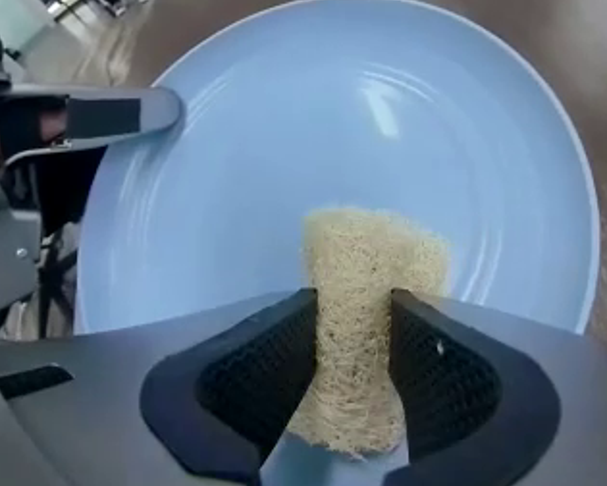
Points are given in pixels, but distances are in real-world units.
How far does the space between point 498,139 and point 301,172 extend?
0.103 m

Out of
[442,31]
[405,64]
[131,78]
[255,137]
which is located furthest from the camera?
[131,78]

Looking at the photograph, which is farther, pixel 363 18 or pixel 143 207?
pixel 143 207

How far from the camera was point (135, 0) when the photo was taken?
1859 mm

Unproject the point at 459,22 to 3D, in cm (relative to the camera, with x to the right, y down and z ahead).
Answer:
(7.5, -10.4, 10.0)

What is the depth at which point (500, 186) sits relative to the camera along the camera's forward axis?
114 mm

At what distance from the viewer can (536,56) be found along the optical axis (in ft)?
0.397

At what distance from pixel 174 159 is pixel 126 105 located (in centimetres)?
4.7

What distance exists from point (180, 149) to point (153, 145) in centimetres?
1.9

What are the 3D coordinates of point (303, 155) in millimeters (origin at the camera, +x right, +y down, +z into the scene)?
(-1, -47, 155)

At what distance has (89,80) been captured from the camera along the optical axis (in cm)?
179.5

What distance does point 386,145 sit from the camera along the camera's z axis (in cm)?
13.9

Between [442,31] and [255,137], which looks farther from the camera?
[255,137]

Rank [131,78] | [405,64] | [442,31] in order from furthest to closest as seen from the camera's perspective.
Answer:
[131,78]
[405,64]
[442,31]

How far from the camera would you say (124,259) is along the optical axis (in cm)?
18.0

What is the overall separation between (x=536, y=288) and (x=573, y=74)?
13.9cm

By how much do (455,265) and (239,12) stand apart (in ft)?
0.914

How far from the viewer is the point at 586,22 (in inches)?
4.22

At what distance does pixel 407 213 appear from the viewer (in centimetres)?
13.2

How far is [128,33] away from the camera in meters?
1.758

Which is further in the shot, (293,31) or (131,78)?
(131,78)

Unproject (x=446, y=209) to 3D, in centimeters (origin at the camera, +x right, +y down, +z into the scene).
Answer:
(6.6, -1.3, 12.5)

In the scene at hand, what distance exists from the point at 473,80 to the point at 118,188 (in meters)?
0.219
